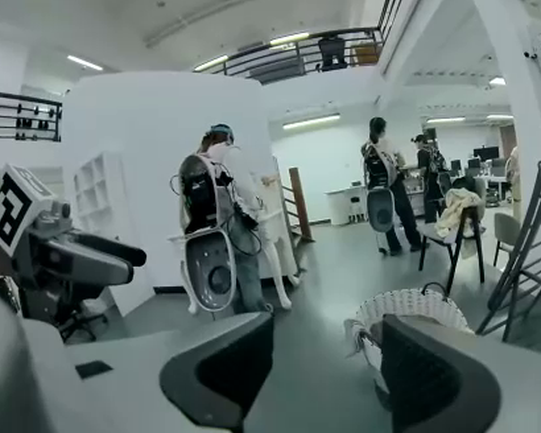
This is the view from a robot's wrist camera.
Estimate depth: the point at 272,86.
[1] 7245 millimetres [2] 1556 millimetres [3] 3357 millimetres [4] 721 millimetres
[3]
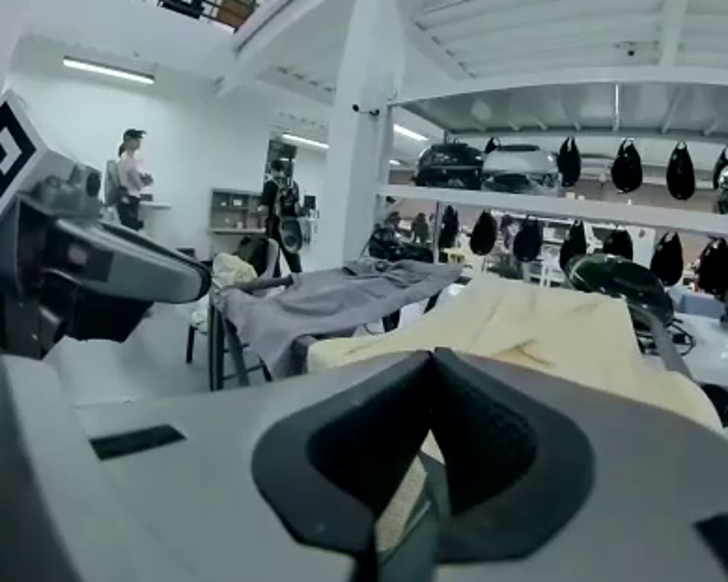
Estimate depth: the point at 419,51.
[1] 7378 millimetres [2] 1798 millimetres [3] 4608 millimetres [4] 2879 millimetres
[2]
